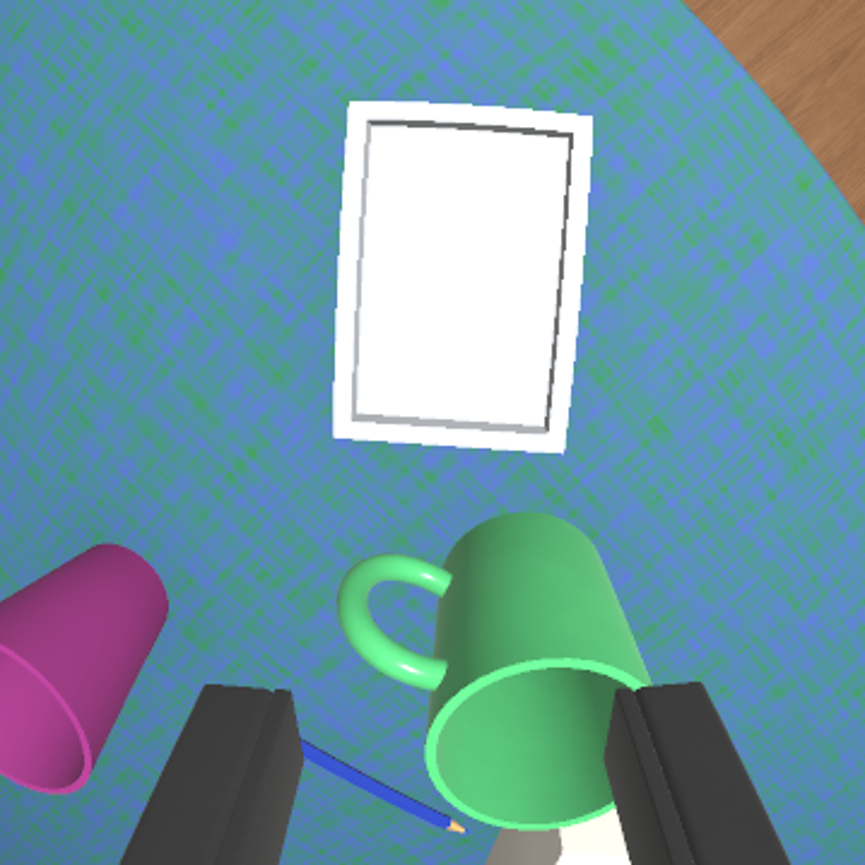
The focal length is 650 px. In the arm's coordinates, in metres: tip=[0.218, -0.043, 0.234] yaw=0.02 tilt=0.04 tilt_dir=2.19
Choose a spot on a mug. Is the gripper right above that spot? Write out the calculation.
Mug: pixel (497, 630)
Going straight down, the gripper lands at: (463, 409)
Gap right in the image ≈ 0.010 m
Gap up in the image ≈ -0.044 m
Image right, in the arm's axes = (cos(yaw), sin(yaw)) = (cos(0.02), sin(0.02)) = (1.000, 0.020)
Image up, in the arm's axes = (-sin(yaw), cos(yaw)) = (-0.020, 1.000)
Move = gap right × image right + gap up × image up = 0.010 × (1.000, 0.020) + (-0.044) × (-0.020, 1.000) = (0.011, -0.044) m
Target = tip + move = (0.218, -0.043) + (0.011, -0.044) = (0.229, -0.087) m
Length of the move = √(0.011² + (-0.044)²) = 0.045 m
Lined up (within 0.02 m)? 0.045 ≥ 0.02, so no
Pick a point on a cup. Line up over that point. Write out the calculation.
Cup: pixel (71, 649)
Going straight down, the gripper lands at: (463, 409)
Gap right in the image ≈ -0.133 m
Gap up in the image ≈ -0.065 m
Image right, in the arm's axes = (cos(yaw), sin(yaw)) = (cos(0.02), sin(0.02)) = (1.000, 0.020)
Image up, in the arm's axes = (-sin(yaw), cos(yaw)) = (-0.020, 1.000)
Move = gap right × image right + gap up × image up = -0.133 × (1.000, 0.020) + (-0.065) × (-0.020, 1.000) = (-0.132, -0.068) m
Target = tip + move = (0.218, -0.043) + (-0.132, -0.068) = (0.086, -0.111) m
Length of the move = √((-0.132)² + (-0.068)²) = 0.148 m
Lined up already (within 0.02 m)? 0.148 ≥ 0.02, so no
